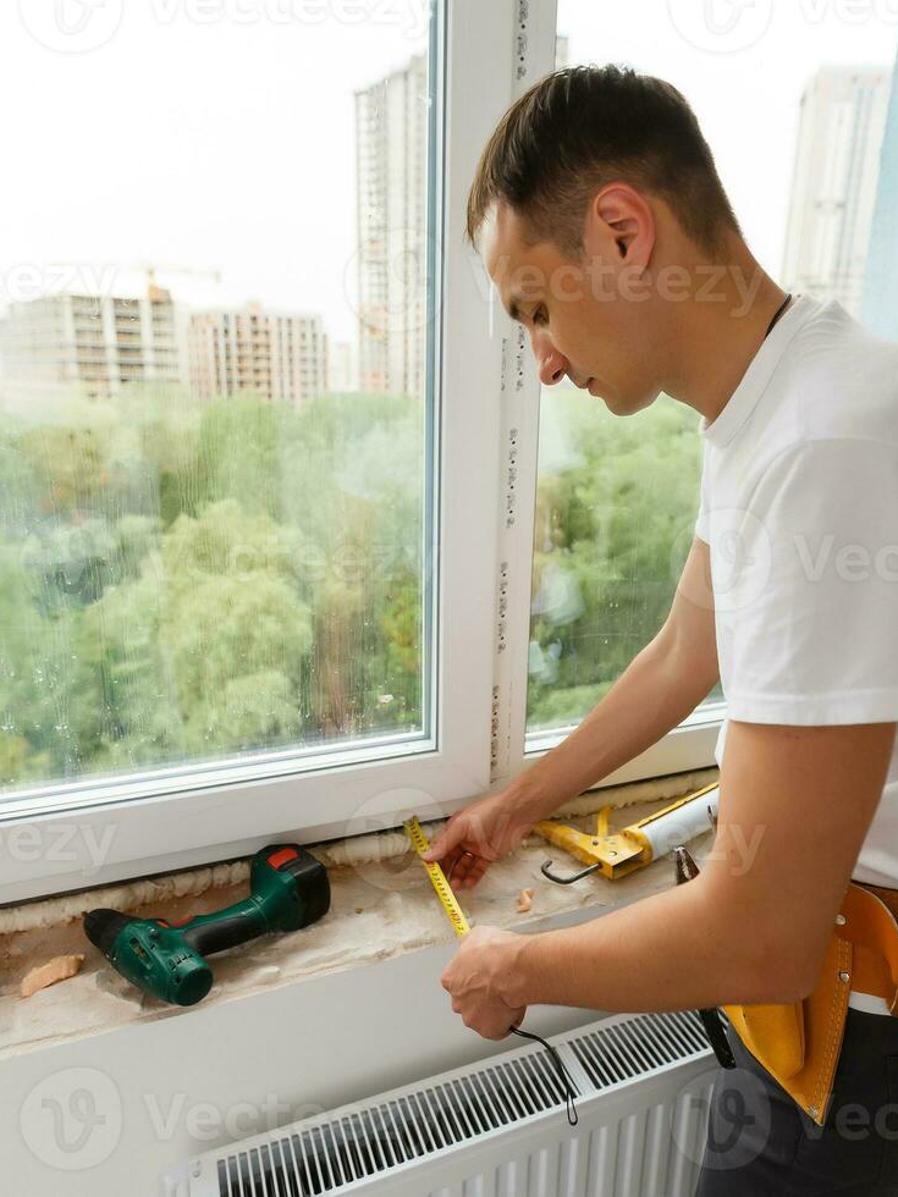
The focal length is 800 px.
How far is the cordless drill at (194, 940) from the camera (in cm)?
95.8
